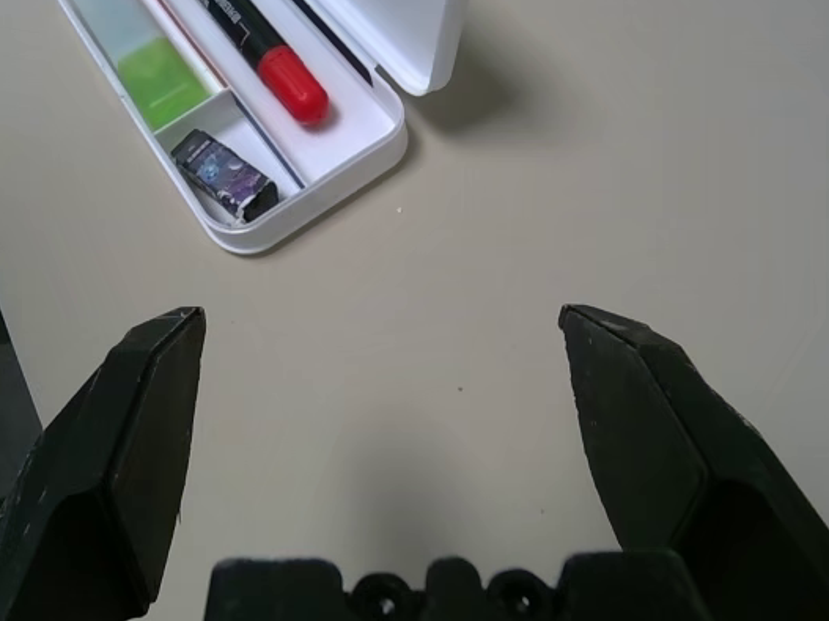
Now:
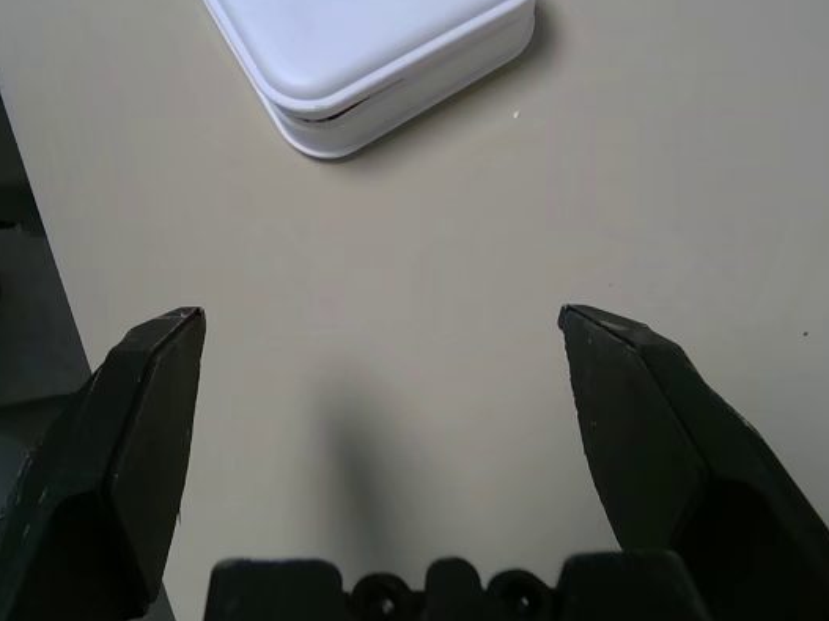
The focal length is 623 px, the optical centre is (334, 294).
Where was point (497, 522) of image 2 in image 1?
[408, 545]
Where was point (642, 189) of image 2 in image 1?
[504, 259]
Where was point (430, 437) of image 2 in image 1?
[348, 479]
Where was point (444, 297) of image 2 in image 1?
[353, 360]
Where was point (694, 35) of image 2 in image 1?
[534, 137]
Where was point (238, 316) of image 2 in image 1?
hidden
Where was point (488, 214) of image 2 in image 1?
[384, 289]
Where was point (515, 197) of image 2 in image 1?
[405, 273]
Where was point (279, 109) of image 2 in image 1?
[206, 215]
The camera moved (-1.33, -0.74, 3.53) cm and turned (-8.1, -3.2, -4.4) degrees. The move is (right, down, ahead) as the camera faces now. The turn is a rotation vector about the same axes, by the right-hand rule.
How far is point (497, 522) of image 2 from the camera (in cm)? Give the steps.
Match in image 1: (408, 545)
Lens distortion: small
Corrected for the turn = (408, 545) rotated by (8.1, 3.2, 4.4) degrees = (424, 455)
Parallax in x = 424 − 497 = -73 px
Pixels from centre = 424 − 334 = 90 px
Depth = (focal length × move right − pixels from centre × move ahead) / parallax = (623 × (-1.33) − 90 × 3.53) / (-73) = (-828.59 − 317.7) / (-73) = -1146.29 / (-73) = 15.7 cm
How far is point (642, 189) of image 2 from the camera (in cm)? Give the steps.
Match in image 1: (504, 259)
Lens distortion: small
Corrected for the turn = (504, 259) rotated by (8.1, 3.2, 4.4) degrees = (551, 183)
Parallax in x = 551 − 642 = -91 px
Pixels from centre = 551 − 334 = 217 px
Depth = (focal length × move right − pixels from centre × move ahead) / parallax = (623 × (-1.33) − 217 × 3.53) / (-91) = (-828.59 − 766.01) / (-91) = -1594.6 / (-91) = 17.5 cm
